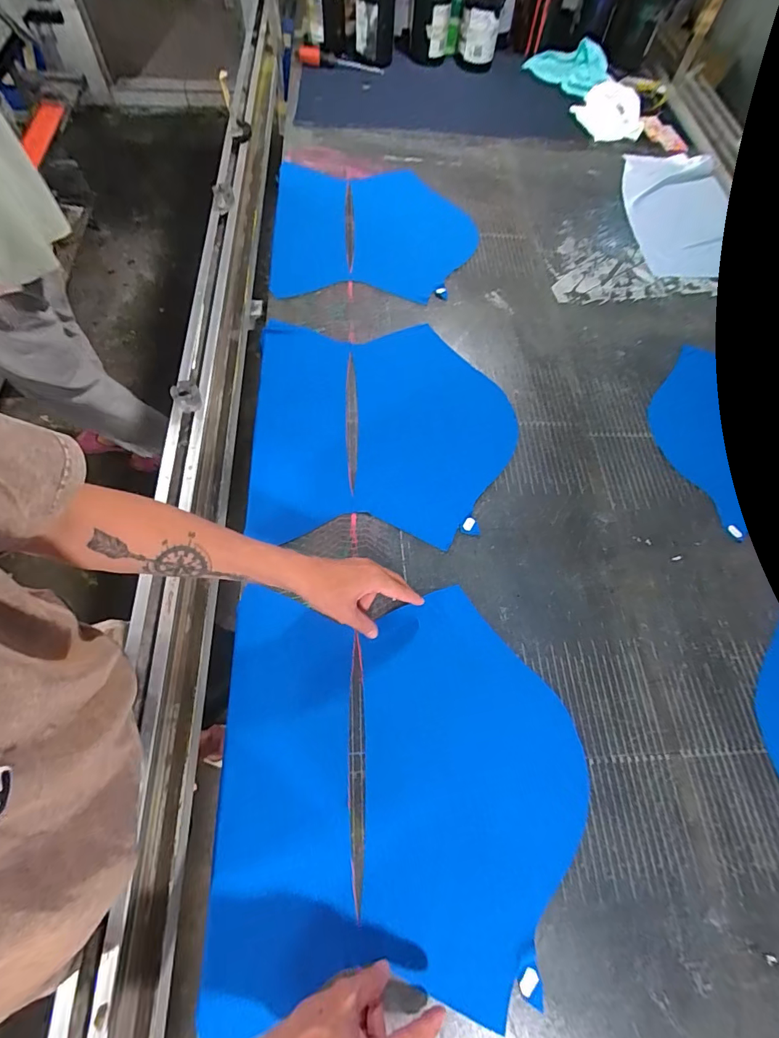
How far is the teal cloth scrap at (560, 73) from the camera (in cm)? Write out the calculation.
Endpoints: (522, 70), (600, 46)
Actual size ~ 20.1 cm
Apparent size = sqrt((600 - 522)**2 + (70 - 46)**2) = 82 px
Focal length ~ 440 px
Distance = focal length * actual size / apparent size = 440 * 20.1 / 82 = 107.9 cm
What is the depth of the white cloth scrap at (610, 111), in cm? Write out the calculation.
Endpoints: (569, 111), (640, 111)
Actual size ~ 16.8 cm
Apparent size = 640 - 569 = 71 px
Distance = focal length * actual size / apparent size = 440 * 16.8 / 71 = 104.1 cm
